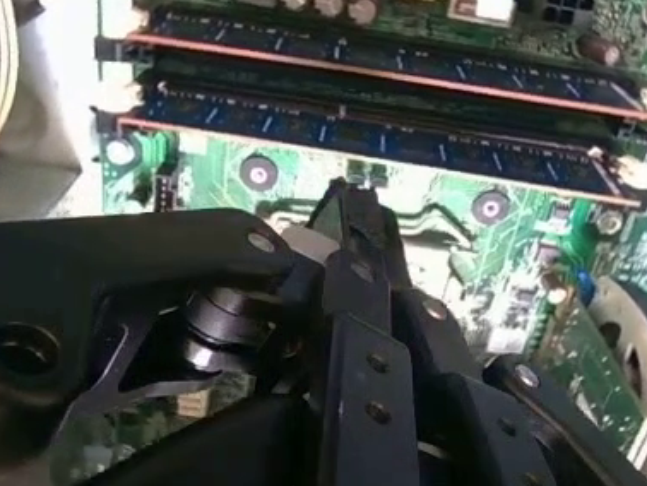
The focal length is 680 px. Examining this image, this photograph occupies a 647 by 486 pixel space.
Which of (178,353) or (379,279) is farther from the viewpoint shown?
(379,279)

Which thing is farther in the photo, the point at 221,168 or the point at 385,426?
the point at 221,168

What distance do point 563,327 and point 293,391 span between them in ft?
0.490

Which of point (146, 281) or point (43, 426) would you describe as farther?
point (146, 281)

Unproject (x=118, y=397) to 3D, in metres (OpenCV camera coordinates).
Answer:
(-0.029, 0.022, 0.095)

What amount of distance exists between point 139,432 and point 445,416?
0.206m

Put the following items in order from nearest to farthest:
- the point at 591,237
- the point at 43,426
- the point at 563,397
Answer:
the point at 43,426 → the point at 563,397 → the point at 591,237

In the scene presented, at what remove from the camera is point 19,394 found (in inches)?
2.52

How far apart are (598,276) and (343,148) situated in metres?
0.109

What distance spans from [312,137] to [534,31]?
70 mm

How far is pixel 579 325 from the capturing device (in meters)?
0.209

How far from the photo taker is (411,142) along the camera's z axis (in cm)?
18.2

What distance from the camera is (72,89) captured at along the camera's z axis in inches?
8.37

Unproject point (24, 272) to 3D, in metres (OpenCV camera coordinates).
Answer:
(-0.034, 0.003, 0.078)

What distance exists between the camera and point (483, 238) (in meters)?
0.223

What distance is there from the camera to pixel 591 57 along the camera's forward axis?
0.185 m

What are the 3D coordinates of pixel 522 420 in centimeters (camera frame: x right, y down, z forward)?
(2.8, 2.5, 9.4)

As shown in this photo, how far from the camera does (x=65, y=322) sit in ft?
0.244

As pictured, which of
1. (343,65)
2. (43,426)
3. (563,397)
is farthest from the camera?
(343,65)

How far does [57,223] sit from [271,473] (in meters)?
0.043

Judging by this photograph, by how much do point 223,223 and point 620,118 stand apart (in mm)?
128

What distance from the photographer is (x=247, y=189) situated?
0.218 metres

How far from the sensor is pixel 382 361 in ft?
0.304
